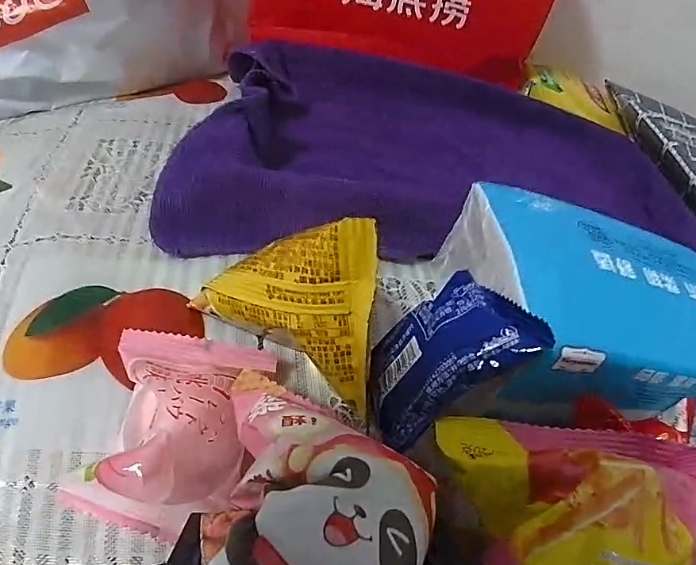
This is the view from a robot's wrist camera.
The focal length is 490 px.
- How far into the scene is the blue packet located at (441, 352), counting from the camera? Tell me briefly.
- 0.145m, roughly.
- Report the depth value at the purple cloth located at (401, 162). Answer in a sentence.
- It's 0.298m away.
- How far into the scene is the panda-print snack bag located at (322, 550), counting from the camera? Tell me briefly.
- Roughly 0.075m.
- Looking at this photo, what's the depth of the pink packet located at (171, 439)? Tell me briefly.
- Roughly 0.122m from the viewpoint.
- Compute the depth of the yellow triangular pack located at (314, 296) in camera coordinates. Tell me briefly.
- Around 0.141m.
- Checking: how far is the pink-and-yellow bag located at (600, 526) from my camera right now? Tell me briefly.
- 0.089m.
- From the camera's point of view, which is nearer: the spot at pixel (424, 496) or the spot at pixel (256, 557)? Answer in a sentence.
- That's the spot at pixel (256, 557).
